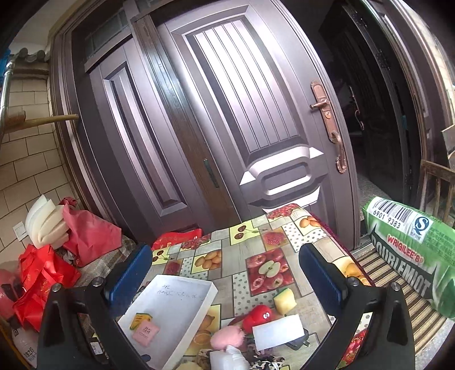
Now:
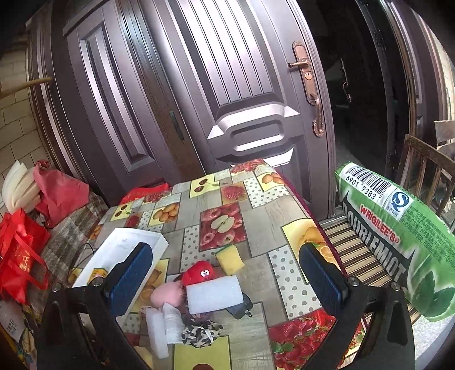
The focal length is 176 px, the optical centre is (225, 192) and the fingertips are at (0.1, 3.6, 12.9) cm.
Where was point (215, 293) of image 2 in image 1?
[281, 330]
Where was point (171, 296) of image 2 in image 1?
[233, 339]
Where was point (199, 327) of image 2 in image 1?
[265, 361]
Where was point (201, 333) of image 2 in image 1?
[269, 366]
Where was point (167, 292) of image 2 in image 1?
[229, 335]
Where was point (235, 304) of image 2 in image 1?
[297, 338]
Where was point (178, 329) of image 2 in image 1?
[244, 366]
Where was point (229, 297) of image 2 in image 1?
[293, 332]
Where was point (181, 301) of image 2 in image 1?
[243, 342]
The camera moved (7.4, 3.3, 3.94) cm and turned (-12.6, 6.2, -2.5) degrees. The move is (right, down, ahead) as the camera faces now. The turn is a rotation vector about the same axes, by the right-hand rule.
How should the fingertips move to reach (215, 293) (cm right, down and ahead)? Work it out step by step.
Same point in image 1: (281, 330)
Lens distortion: too large to triangulate
Depth by eye ≈ 23.8 cm
Right of the camera ≈ -1.5 cm
Down from the camera ≈ 15.5 cm
From the fingertips = (right, down, depth) - fingertips = (-1.5, 15.5, 23.8) - (0.1, 3.6, 12.9) = (-1.6, 11.9, 10.9) cm
Between the fingers? no
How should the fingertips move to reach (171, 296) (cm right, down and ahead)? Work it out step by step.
Same point in image 1: (233, 339)
Lens distortion: too large to triangulate
Depth by eye ≈ 27.2 cm
Right of the camera ≈ -10.1 cm
Down from the camera ≈ 19.1 cm
From the fingertips = (right, down, depth) - fingertips = (-10.1, 19.1, 27.2) - (0.1, 3.6, 12.9) = (-10.2, 15.5, 14.3) cm
Between the fingers? no
